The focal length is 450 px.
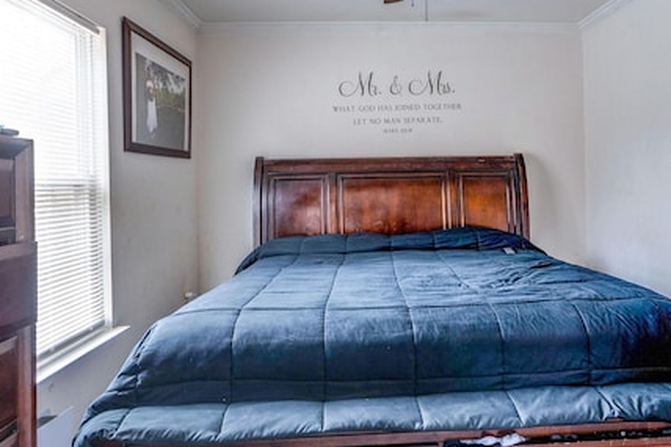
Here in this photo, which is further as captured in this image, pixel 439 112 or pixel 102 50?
pixel 439 112

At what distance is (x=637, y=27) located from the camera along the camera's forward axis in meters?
2.80

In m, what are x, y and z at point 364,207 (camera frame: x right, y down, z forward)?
(0.24, -0.13, 3.55)

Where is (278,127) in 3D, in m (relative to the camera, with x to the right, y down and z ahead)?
(-0.45, -0.80, 3.76)

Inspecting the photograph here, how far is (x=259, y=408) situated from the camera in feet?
5.35

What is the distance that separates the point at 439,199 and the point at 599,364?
2044 millimetres

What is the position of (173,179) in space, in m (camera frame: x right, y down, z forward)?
(-1.11, -0.32, 3.33)

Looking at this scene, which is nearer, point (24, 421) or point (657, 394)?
point (24, 421)

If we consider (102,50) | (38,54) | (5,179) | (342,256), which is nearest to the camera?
(5,179)

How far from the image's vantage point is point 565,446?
4.80 ft

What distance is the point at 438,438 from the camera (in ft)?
4.93

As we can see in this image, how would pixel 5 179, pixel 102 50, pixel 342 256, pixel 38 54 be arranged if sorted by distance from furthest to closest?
pixel 342 256
pixel 102 50
pixel 38 54
pixel 5 179

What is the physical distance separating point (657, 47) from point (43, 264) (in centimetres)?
356

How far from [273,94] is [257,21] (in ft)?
1.94

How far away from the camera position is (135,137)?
2.78 m

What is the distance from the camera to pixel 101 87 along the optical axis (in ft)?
8.11

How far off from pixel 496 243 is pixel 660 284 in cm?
107

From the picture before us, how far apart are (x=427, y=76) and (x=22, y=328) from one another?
3248 millimetres

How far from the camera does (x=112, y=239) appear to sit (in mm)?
2581

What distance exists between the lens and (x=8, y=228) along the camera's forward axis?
1014 mm

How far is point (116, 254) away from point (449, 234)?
83.9 inches

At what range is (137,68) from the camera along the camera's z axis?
277 cm

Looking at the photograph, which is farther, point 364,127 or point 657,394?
point 364,127
